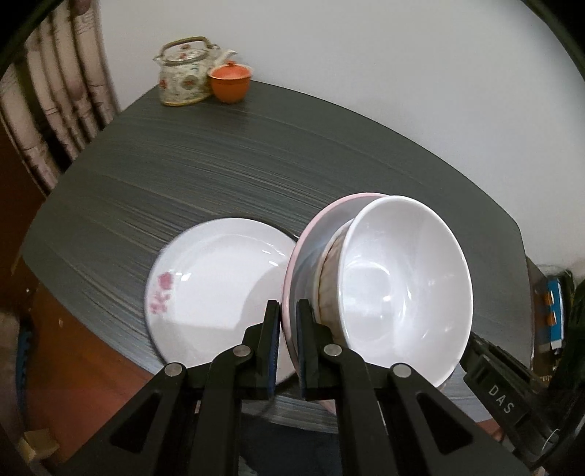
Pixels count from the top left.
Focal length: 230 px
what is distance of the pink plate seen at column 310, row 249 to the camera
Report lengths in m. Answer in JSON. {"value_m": 0.129}
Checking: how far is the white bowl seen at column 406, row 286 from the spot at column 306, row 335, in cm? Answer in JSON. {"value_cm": 10.5}
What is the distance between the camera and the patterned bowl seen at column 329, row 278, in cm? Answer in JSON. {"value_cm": 9.7}
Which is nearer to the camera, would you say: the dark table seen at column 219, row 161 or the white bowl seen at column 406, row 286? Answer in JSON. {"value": "white bowl"}
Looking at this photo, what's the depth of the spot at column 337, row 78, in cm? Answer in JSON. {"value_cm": 38.5}
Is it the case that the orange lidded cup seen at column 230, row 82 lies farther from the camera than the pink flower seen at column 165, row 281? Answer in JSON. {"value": true}
